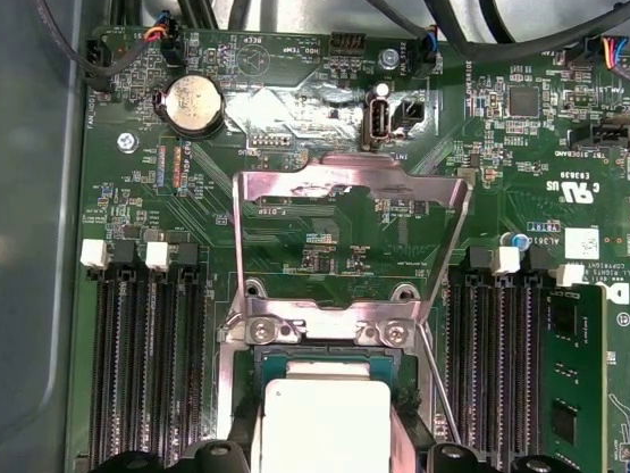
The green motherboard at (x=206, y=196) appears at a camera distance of sixteen centimetres.
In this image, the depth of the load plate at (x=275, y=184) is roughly sixteen centimetres.
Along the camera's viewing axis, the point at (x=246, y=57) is sixteen centimetres out.
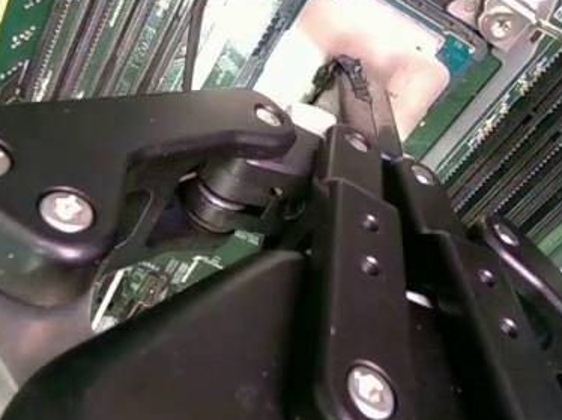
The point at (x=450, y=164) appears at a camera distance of seventeen centimetres.
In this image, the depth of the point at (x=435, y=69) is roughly fifteen centimetres.
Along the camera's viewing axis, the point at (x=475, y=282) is nine centimetres out.
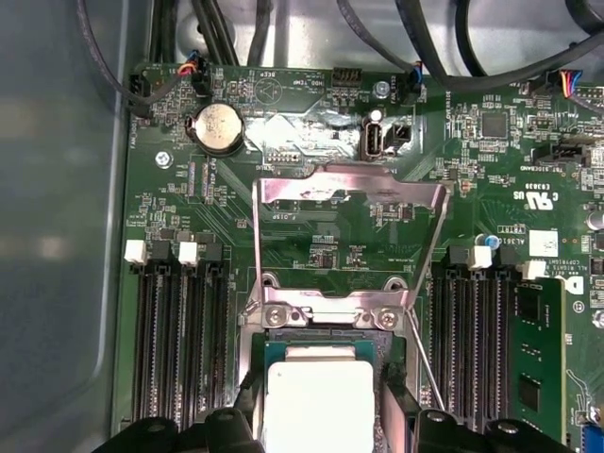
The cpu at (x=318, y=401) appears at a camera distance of fourteen centimetres.
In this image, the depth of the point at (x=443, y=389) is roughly sixteen centimetres.
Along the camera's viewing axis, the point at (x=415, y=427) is ten centimetres out.
